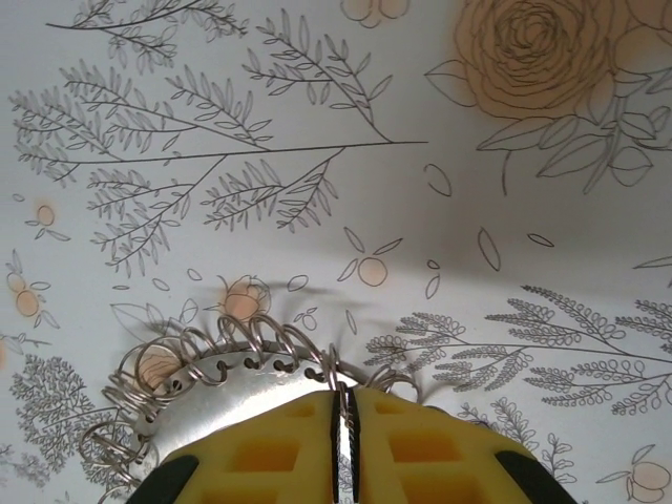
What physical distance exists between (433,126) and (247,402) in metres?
0.115

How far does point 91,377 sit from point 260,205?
111mm

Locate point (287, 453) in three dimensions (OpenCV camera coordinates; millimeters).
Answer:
(-9, 35, 71)

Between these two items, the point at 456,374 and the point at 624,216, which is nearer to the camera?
the point at 624,216

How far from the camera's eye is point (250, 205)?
135 millimetres

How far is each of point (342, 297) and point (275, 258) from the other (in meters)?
0.026

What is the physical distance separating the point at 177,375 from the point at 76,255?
0.062 metres

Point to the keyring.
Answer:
(226, 376)

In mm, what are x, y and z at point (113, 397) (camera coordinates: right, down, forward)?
(-94, 61, 170)

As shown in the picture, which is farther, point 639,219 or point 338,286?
point 338,286

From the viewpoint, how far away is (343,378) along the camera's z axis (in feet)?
0.455

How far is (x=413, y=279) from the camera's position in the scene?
0.125 meters

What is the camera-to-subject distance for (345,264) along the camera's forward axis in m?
0.130

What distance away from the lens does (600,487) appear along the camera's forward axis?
4.81 inches

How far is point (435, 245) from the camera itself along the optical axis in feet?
0.398

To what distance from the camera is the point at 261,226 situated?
0.445ft

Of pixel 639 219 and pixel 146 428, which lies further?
pixel 146 428

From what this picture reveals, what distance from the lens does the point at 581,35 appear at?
101 millimetres
